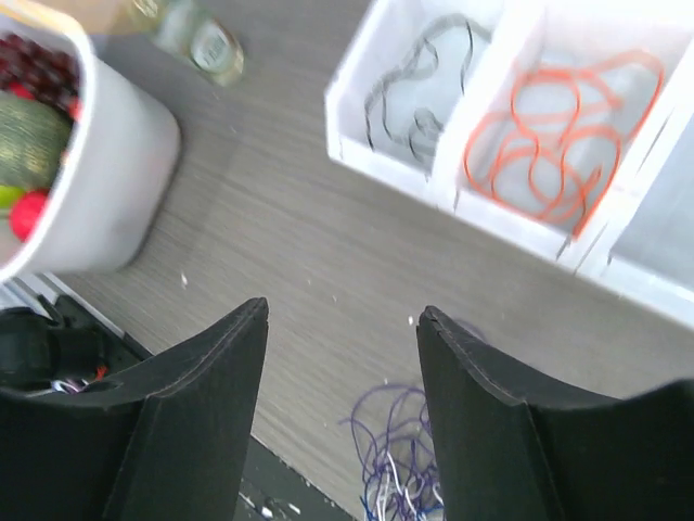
If the bottle @ x=179, y=26 slid a bit rightward in the camera's view, would the room between it and the gripper become smaller or larger? smaller
If the gripper needs to retreat from the bottle @ x=179, y=26, does it go right or left from the camera's viewpoint? right
